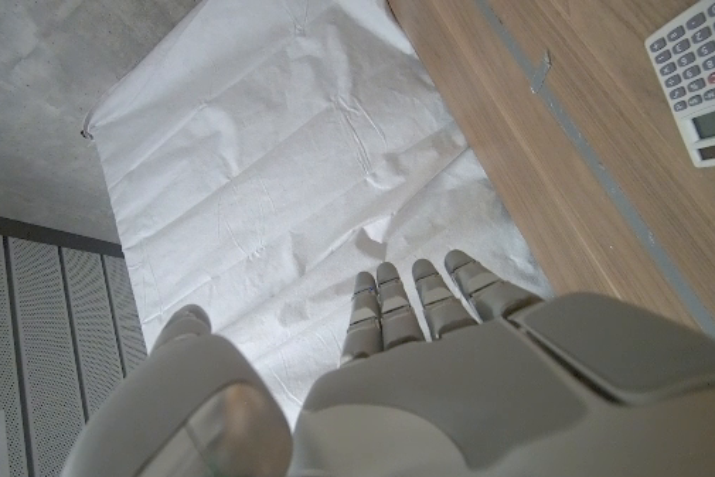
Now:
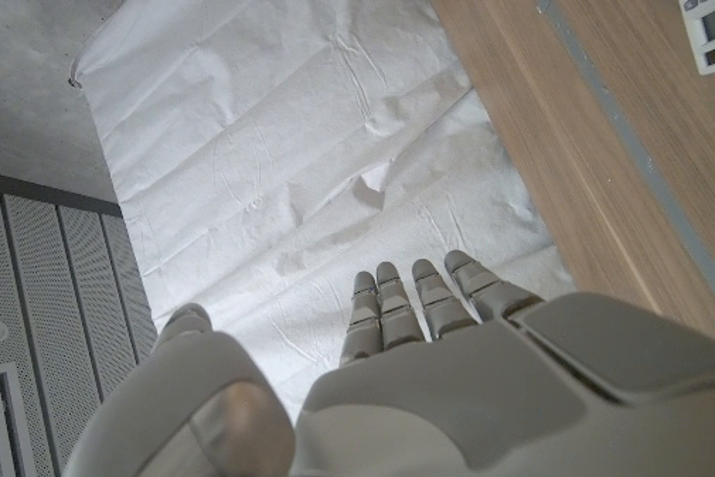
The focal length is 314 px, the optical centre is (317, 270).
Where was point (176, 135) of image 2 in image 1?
[182, 185]
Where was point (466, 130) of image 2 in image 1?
[464, 186]
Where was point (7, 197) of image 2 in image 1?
[11, 239]
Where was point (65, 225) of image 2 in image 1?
[67, 267]
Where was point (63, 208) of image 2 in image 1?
[65, 250]
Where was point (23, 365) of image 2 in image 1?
[13, 416]
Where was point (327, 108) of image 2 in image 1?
[330, 163]
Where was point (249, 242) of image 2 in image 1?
[252, 291]
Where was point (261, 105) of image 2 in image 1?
[265, 159]
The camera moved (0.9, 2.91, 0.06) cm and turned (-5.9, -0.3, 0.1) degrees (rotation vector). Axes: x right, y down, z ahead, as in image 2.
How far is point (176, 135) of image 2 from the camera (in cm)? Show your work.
Same point in image 1: (182, 185)
Lens distortion: small, but non-square pixels can throw off triangulation
Depth ≈ 81.9 cm
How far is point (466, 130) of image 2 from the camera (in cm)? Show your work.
Same point in image 1: (464, 186)
Lens distortion: small, but non-square pixels can throw off triangulation
Depth ≈ 59.3 cm
